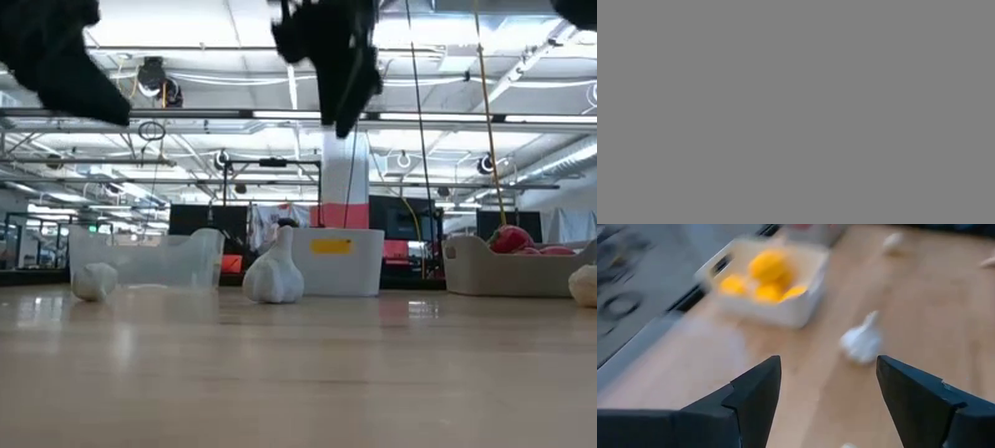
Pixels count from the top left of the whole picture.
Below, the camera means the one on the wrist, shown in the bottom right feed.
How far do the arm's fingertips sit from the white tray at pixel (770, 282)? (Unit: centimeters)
29.0

